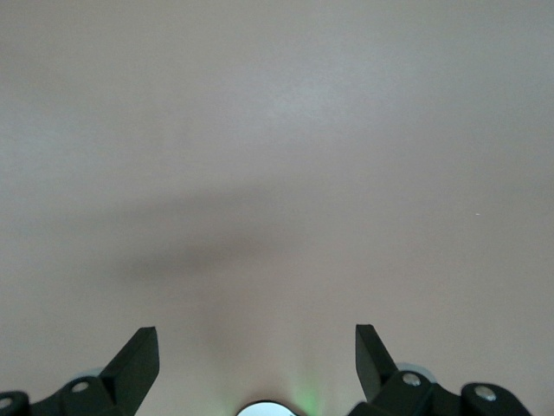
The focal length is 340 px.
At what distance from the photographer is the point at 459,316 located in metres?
0.694

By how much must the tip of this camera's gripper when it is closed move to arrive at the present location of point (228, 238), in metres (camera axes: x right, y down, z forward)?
(-0.087, -0.004, 0.476)

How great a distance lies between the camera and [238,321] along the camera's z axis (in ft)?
2.224

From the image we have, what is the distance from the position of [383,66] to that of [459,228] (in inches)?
13.43

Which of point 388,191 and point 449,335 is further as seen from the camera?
point 449,335

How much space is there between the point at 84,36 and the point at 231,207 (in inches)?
14.92

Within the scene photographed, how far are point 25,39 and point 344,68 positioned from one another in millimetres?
540

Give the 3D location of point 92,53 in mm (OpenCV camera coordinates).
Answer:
(-317, -265, 563)

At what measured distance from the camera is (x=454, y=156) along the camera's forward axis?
0.623 meters

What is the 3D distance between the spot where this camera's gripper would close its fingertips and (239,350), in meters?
0.581

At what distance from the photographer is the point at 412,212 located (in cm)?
64.3

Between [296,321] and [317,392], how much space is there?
0.178 meters

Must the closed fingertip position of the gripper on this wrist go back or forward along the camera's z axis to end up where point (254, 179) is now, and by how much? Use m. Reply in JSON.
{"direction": "forward", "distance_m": 0.454}

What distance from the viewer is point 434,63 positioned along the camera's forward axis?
58.7 centimetres

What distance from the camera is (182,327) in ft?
2.216

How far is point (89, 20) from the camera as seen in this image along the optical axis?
552 millimetres

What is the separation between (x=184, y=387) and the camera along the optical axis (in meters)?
0.705

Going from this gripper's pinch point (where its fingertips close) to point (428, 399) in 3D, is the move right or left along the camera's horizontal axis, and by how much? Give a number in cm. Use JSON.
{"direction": "right", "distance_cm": 5.4}

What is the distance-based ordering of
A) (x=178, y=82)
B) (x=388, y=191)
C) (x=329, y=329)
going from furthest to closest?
1. (x=329, y=329)
2. (x=388, y=191)
3. (x=178, y=82)

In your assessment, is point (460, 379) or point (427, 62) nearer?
point (427, 62)

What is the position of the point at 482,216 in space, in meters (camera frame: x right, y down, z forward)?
(0.397, 0.013, 0.649)

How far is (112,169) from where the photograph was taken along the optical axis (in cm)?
60.5

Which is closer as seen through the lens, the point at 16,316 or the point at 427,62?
the point at 427,62

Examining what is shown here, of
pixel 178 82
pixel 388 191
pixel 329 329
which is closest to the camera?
pixel 178 82

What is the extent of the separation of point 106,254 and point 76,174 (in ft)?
0.516

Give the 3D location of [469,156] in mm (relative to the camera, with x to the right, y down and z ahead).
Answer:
(357, -99, 624)

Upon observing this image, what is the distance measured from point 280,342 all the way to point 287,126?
43.4 cm
